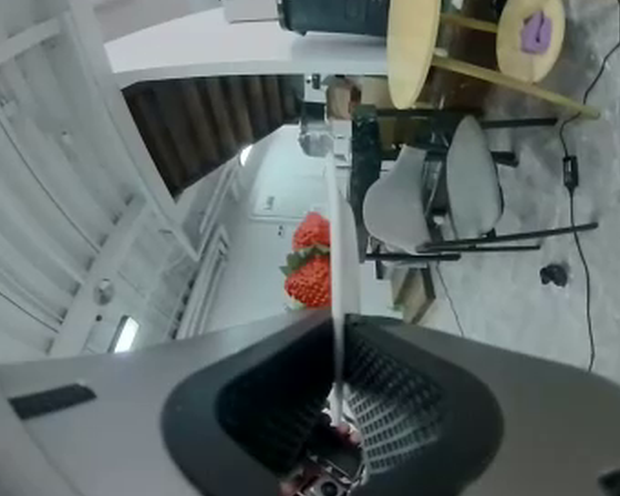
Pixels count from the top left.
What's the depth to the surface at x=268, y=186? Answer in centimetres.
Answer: 453.6 centimetres.
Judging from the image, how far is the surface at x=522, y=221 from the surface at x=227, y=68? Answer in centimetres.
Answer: 188.7 centimetres.
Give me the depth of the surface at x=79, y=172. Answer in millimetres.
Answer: 1709 millimetres.
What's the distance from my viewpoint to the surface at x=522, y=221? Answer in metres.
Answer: 1.092 metres.
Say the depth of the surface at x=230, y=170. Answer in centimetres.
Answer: 392.2 centimetres.
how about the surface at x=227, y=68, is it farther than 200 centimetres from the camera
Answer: No.
